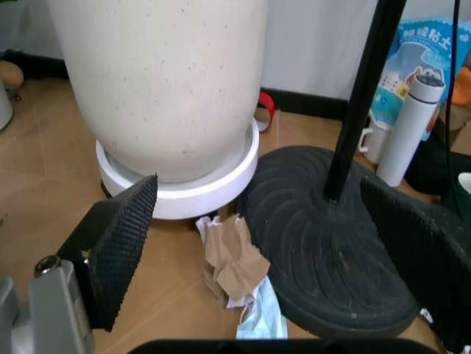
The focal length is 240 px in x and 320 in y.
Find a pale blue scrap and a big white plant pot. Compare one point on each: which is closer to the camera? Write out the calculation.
Pale blue scrap: pixel (261, 318), depth ~ 39.4 cm
Big white plant pot: pixel (169, 88), depth ~ 35.8 cm
Compare the depths: 35.8 < 39.4
Closer: big white plant pot
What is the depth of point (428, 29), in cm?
64.9
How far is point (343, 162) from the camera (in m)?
0.48
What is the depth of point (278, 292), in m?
0.42
